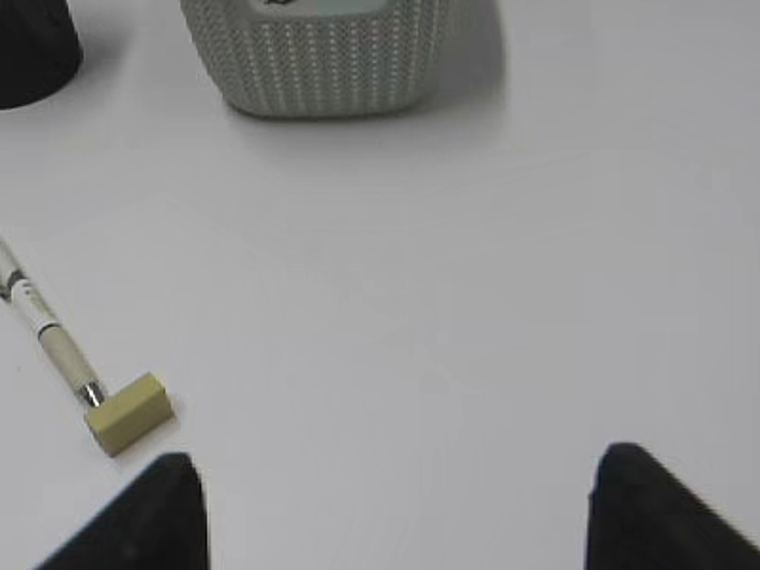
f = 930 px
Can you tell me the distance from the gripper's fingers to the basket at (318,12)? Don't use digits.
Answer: Thirty-six centimetres
